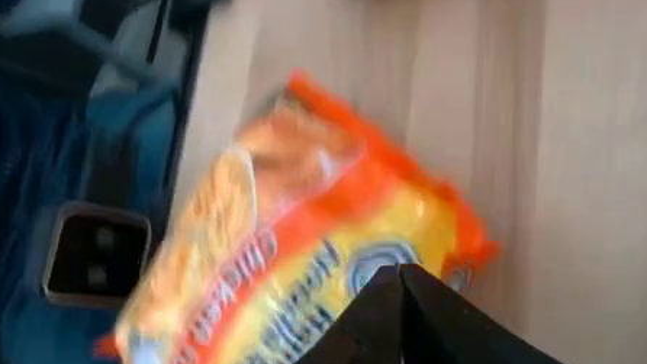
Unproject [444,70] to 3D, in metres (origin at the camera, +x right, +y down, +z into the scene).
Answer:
(0.045, -0.041, 0.174)

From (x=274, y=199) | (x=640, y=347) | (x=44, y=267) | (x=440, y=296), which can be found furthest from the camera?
(x=44, y=267)

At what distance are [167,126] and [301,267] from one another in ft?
0.532

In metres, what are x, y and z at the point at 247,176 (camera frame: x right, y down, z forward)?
(-0.028, -0.002, 0.175)

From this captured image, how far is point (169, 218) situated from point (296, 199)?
0.123 meters

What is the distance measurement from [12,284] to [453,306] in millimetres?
745

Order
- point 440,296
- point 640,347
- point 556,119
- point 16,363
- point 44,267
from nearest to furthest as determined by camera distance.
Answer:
1. point 440,296
2. point 640,347
3. point 556,119
4. point 44,267
5. point 16,363

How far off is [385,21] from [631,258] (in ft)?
0.432

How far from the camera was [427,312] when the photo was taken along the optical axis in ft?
0.254

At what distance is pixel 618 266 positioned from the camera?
0.399 feet

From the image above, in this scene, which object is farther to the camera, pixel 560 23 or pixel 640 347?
pixel 560 23

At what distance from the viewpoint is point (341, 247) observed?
143 mm

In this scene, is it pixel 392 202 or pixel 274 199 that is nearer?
pixel 392 202

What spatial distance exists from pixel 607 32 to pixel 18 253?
0.747m

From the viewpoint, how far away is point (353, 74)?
0.666ft

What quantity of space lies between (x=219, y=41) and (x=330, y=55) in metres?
0.090

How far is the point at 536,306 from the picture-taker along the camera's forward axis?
13.2cm

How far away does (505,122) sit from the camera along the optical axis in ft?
0.504

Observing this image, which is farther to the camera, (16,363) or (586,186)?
(16,363)

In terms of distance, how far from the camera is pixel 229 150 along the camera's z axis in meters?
0.186

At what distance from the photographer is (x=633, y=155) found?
12.7 centimetres

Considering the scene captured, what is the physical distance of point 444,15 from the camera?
0.181 meters

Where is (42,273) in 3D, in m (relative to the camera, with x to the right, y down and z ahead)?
(-0.124, 0.041, 0.213)
